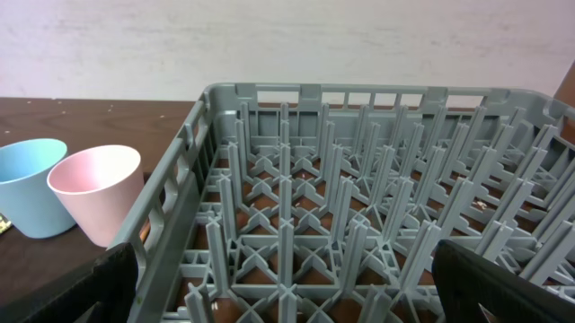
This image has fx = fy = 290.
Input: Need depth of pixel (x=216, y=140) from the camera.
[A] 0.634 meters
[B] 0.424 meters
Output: B
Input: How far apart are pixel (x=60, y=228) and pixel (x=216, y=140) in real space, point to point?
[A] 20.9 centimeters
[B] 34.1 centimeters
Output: A
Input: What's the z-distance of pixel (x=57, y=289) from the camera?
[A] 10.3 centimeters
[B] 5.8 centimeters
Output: B
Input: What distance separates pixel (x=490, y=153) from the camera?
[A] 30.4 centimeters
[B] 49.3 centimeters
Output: A
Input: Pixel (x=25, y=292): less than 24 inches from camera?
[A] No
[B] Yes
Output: B
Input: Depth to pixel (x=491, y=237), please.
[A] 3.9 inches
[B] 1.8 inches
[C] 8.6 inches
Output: C
